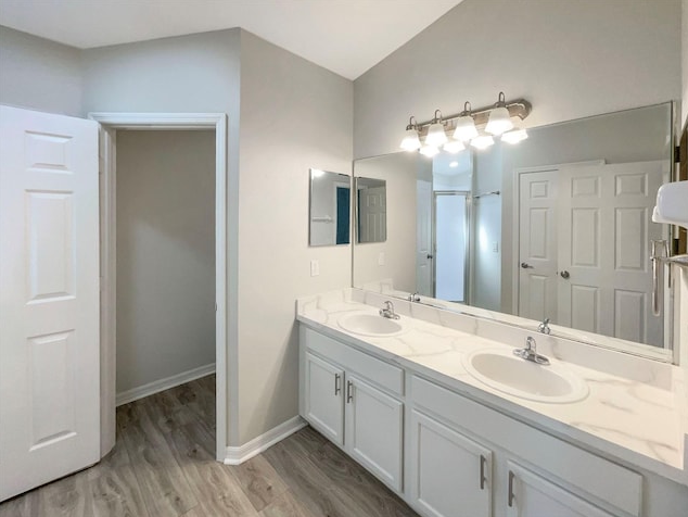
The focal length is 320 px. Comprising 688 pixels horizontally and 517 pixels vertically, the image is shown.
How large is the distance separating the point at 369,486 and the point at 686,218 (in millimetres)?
1791

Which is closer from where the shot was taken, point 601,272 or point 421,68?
point 601,272

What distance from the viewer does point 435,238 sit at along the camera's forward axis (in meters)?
2.04

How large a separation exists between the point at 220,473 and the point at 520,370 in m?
1.71

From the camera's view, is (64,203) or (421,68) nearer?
(64,203)

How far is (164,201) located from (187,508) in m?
2.16

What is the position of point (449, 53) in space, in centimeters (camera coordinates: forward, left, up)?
(186, -62, 121)

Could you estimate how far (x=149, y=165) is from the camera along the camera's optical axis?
255 cm

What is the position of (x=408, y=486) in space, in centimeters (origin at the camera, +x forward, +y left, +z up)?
(149, -31, -107)

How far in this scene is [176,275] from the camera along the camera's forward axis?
2.77 meters

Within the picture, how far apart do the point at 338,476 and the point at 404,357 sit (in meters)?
0.90

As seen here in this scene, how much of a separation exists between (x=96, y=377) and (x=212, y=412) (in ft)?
2.87

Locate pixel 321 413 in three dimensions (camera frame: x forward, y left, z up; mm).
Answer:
(2007, 141, -982)

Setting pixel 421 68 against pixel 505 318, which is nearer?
pixel 505 318

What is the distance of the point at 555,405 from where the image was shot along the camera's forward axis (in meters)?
1.05

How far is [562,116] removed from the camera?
146 cm

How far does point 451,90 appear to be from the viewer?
1.85m

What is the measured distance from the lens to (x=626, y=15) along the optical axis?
127cm

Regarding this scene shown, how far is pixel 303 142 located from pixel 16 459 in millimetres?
2326

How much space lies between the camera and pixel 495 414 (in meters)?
1.15

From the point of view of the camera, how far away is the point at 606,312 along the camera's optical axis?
1.38 m
